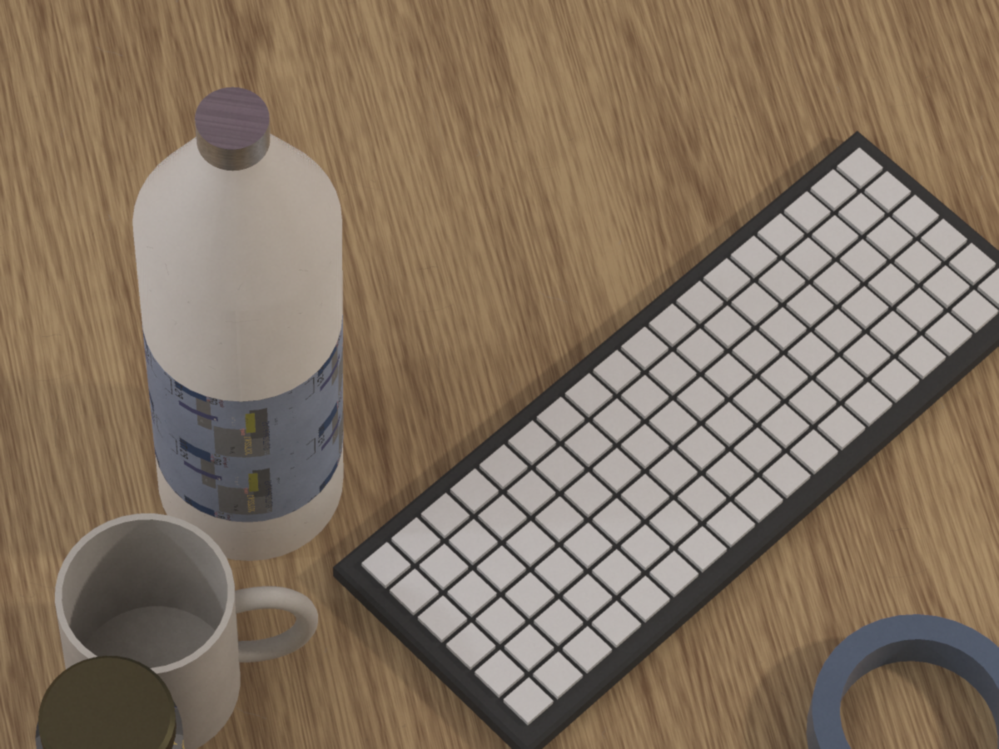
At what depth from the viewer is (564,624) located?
1696 millimetres

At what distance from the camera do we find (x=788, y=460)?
1742mm

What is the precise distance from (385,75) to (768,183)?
0.663 feet

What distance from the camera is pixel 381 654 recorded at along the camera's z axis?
5.589 ft

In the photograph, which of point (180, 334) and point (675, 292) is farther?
point (675, 292)

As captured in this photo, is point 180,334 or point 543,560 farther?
point 543,560

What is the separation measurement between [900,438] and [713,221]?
149 mm

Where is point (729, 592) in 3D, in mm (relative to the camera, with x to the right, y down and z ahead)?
(108, 102, 1726)

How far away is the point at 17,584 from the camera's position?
67.51 inches

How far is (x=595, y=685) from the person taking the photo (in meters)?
1.684

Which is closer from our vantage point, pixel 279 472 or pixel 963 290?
pixel 279 472

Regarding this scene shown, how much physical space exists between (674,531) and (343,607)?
159 mm

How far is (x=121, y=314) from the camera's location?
1788 millimetres

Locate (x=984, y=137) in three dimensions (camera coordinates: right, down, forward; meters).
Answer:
(0.245, -0.120, 1.856)

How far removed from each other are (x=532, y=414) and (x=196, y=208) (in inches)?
11.84

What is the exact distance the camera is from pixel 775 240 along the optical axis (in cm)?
180.2

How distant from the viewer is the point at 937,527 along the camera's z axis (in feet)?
5.730
